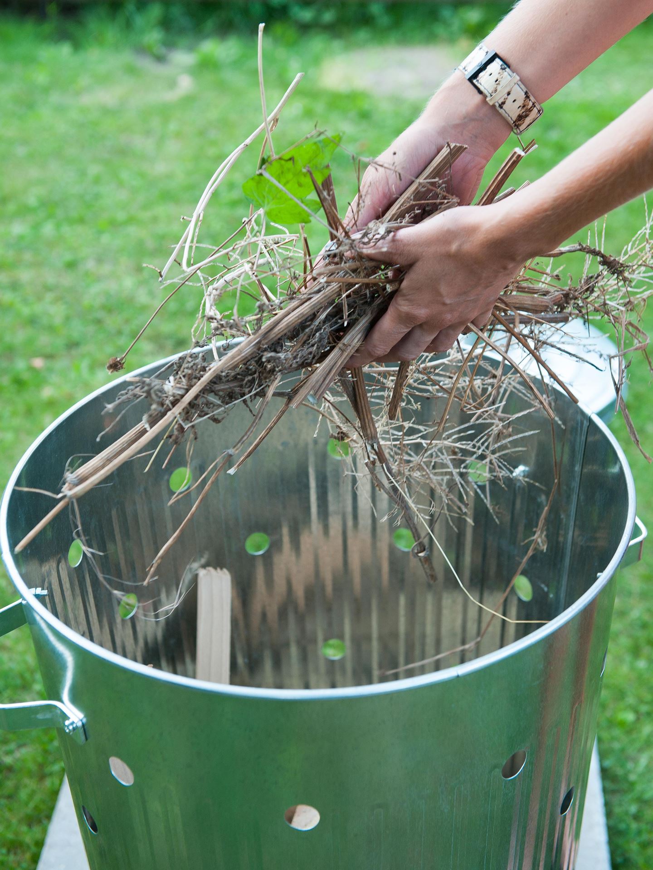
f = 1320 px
From the camera, how far is the wristwatch? Answer: 39.5 in
From where this photo was taken, how far away is the green leaf near x=292, y=181? Answer: 35.8 in
Find the distance between the point at x=189, y=605 and the camera. Answer: 46.8 in
Which is farther out, the point at x=158, y=517 or the point at x=392, y=712? Answer: The point at x=158, y=517
How far from the camera would you say the point at x=441, y=622 is? Answer: 49.3 in
The green leaf near x=292, y=181 from the wristwatch near x=500, y=87, distance? Answer: 8.0 in
What is the Euclidean distance between the point at x=189, y=605 and the point at x=441, y=622? Answer: 9.5 in
